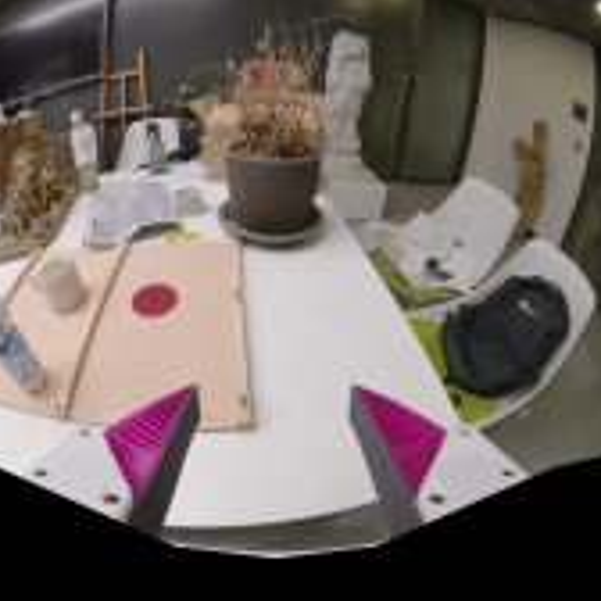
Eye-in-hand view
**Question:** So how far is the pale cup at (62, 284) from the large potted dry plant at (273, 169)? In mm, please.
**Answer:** 483

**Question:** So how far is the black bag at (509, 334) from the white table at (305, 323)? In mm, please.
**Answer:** 630

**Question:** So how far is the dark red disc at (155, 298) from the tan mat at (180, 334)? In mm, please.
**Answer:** 109

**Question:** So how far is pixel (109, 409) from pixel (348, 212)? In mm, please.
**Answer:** 2254

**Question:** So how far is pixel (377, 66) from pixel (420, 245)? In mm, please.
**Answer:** 2271

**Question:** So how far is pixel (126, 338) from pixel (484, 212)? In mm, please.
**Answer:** 1374

